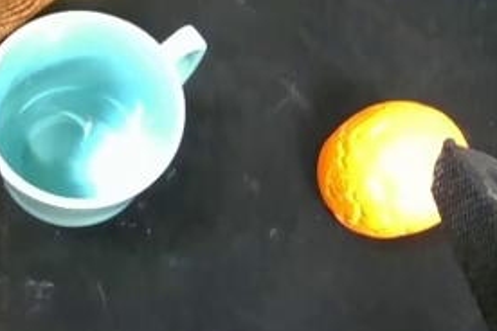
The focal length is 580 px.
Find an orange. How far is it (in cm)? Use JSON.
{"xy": [384, 169], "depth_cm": 28.2}
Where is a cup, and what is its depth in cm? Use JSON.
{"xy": [80, 116], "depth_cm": 30.9}
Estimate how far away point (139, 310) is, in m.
0.30
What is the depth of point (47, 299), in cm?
29.6
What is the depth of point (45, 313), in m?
0.29
